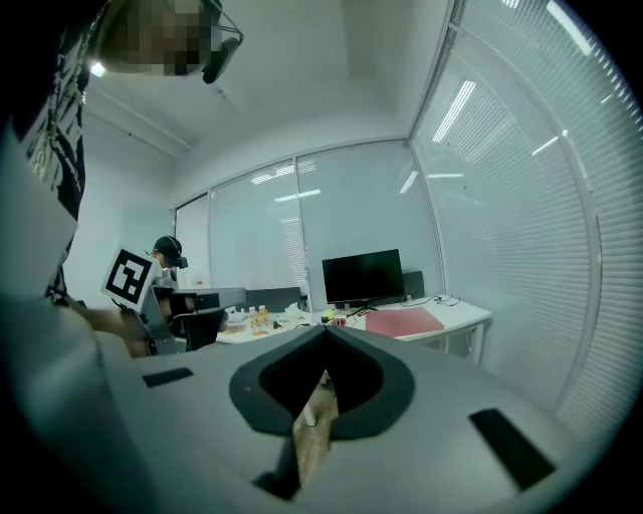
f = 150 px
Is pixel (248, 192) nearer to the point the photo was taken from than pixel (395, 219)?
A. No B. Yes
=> A
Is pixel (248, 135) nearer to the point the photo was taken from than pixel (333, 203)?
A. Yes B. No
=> B
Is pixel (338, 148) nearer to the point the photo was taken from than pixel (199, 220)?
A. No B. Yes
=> B
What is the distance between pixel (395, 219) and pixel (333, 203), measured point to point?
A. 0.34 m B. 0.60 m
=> B
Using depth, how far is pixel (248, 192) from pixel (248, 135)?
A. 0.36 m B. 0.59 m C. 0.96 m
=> C
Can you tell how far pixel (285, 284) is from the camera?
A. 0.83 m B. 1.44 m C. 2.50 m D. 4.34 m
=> B
